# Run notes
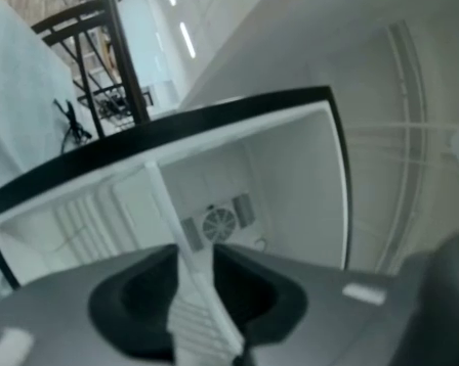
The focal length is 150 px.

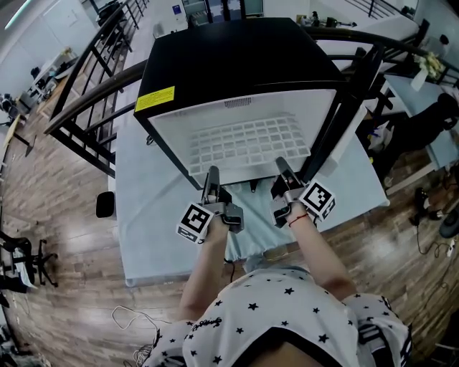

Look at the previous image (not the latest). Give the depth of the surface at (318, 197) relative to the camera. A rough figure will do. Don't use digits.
Two hundred fifty-eight millimetres.
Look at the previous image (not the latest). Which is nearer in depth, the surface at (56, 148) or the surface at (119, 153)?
The surface at (119, 153).
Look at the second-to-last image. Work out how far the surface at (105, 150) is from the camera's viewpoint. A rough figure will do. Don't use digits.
Eighty-five millimetres.
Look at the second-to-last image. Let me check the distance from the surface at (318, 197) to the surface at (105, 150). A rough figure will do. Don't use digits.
Three hundred two millimetres.
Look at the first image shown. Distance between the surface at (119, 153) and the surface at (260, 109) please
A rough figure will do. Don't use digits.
One hundred thirty-one millimetres.
